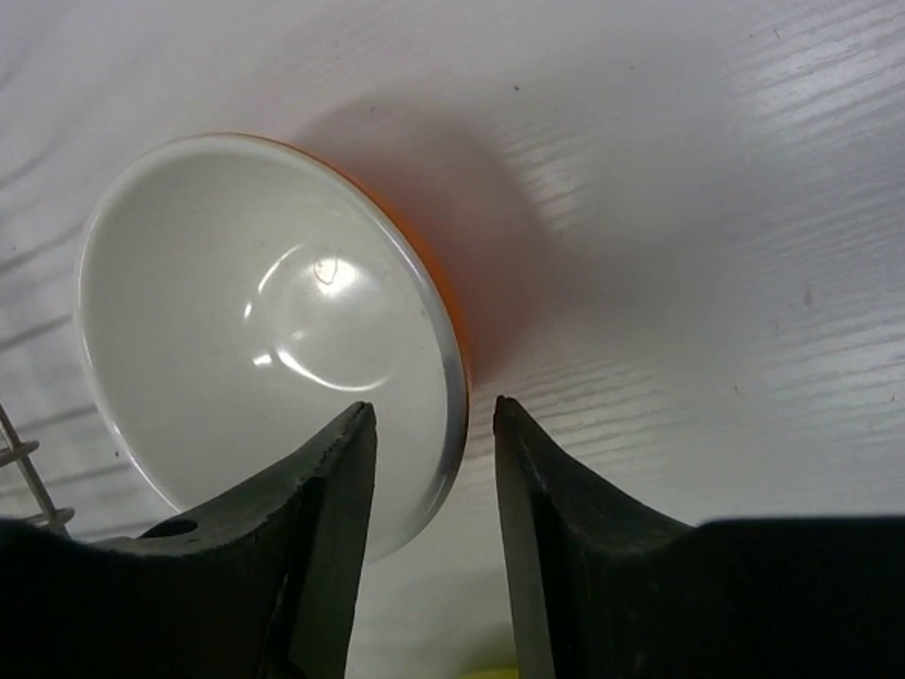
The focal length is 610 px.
Distance the end effector must still advance to draw level with the dish rack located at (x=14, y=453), in inches?
About 1.1 inches.
What's the lateral misalignment of the bowl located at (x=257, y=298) relative to the jaws, in inches?
Left: 2.3 inches.
How much more must the gripper move forward for its fingers to be level with the bowl, in inches?
About 2.2 inches.
To get my fingers lined up with the dish rack, which way and how far do I move sideways, in inches?
Left: 6.1 inches.
